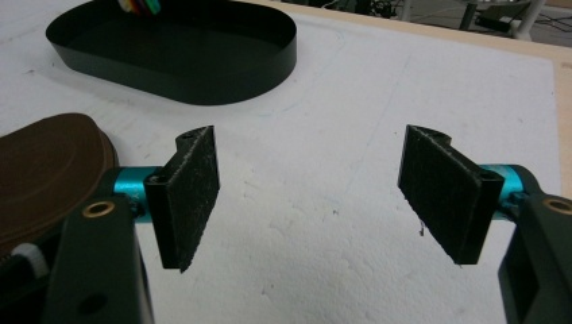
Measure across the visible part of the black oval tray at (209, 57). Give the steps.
Physical size ≈ 24.7 cm
Edges: (58, 52), (296, 52)
Apparent size = 296 - 58 = 238 px
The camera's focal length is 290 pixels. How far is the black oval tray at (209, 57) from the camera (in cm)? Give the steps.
Depth = focal length · physical size / apparent size = 290 · 24.7 / 238 = 30.1 cm
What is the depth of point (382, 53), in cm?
30.8
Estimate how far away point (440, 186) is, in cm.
8.6
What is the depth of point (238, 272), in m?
0.162
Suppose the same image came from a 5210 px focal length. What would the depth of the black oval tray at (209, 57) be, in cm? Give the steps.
Depth = focal length · physical size / apparent size = 5210 · 24.7 / 238 = 540.7 cm
